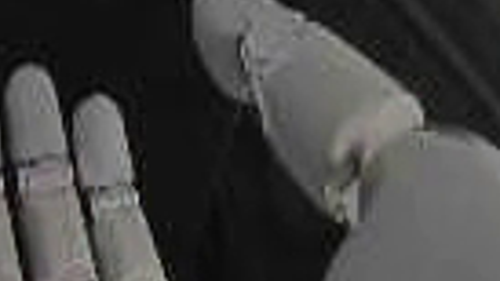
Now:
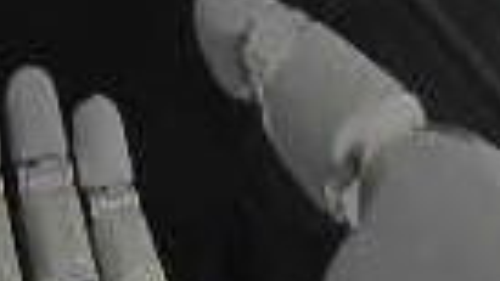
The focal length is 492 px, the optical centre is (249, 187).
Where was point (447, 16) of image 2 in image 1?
[426, 15]
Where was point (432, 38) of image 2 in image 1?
[411, 37]
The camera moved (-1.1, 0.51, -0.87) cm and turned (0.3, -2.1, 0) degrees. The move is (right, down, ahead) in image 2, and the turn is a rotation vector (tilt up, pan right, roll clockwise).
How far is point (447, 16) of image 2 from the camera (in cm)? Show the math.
Match in image 1: (426, 15)
Lens distortion: too large to triangulate
Depth by eye ≈ 112.9 cm
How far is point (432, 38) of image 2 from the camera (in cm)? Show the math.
Match in image 1: (411, 37)
Lens distortion: too large to triangulate
Depth by eye ≈ 107.7 cm
